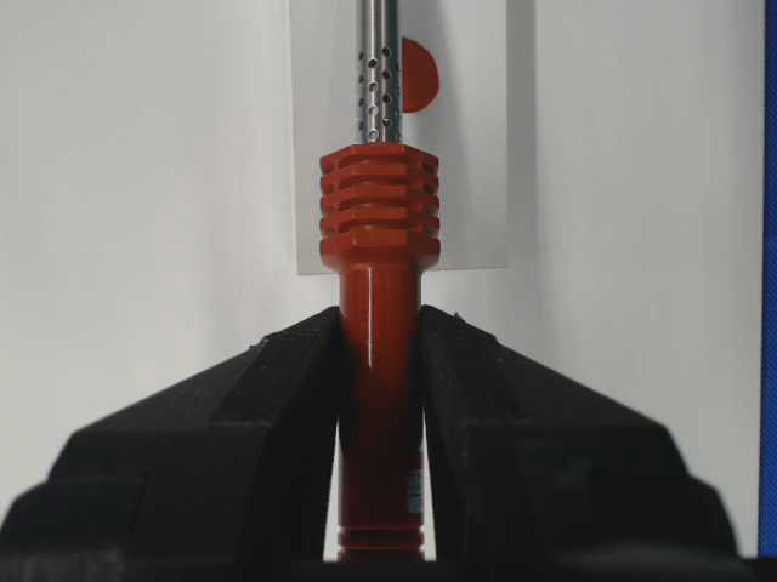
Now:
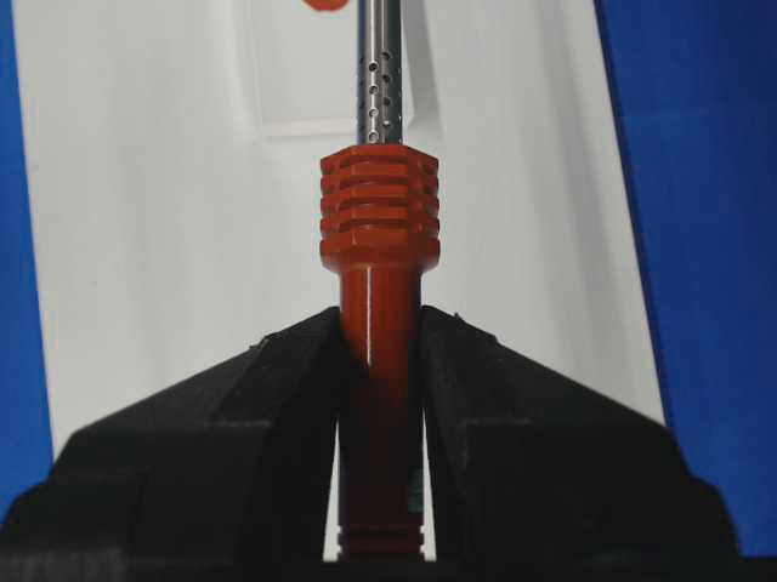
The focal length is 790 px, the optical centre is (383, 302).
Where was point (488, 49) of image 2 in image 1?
[613, 149]
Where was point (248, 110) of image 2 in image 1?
[279, 228]
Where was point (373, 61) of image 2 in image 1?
moved
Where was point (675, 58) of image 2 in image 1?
out of view
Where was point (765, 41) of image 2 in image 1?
out of view
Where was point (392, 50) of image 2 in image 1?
moved
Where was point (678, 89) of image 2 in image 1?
out of view
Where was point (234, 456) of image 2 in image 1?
on the gripper
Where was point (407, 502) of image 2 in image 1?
on the gripper
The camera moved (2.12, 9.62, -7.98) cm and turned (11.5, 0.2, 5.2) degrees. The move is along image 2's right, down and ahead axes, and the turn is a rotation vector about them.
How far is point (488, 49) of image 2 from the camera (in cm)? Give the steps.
In image 1: (613, 149)
Lens distortion: small
Corrected for the turn = (613, 149) rotated by (-11.5, -0.2, -5.2) degrees = (598, 290)
Shift in y = 290 − 49 = 241 px
Pixels from centre = 290 − 302 = -12 px
Depth = (focal length × move down − pixels from centre × move ahead) / shift = (790 × 9.62 − (-12) × (-7.98)) / 241 = (7599.8 − 95.76) / 241 = 7504.04 / 241 = 31.1 cm
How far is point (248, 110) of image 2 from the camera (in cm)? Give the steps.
In image 1: (279, 228)
Lens distortion: small
Corrected for the turn = (279, 228) rotated by (-11.5, -0.2, -5.2) degrees = (277, 397)
Shift in y = 397 − 110 = 287 px
Pixels from centre = 397 − 302 = 95 px
Depth = (focal length × move down − pixels from centre × move ahead) / shift = (790 × 9.62 − 95 × (-7.98)) / 287 = (7599.8 − (-758.1)) / 287 = 8357.9 / 287 = 29.1 cm
